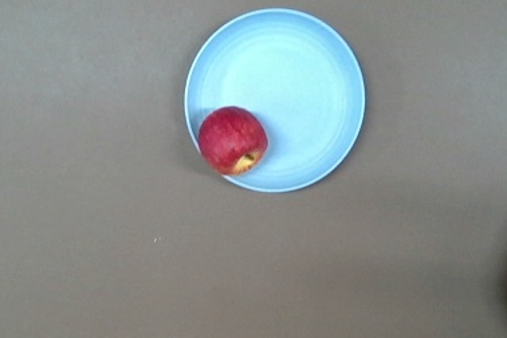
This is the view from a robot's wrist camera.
range the plate at pixel (x=276, y=63) to the red apple at pixel (x=232, y=137): 11.3 cm
width (the red apple at pixel (x=232, y=137)): 7.3 cm
